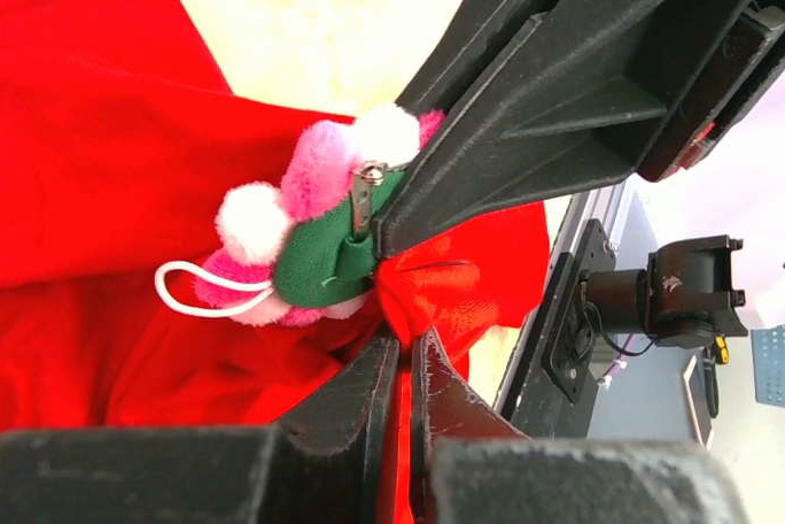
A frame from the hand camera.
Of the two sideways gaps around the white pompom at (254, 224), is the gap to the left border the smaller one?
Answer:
Yes
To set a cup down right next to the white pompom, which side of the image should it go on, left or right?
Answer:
Left
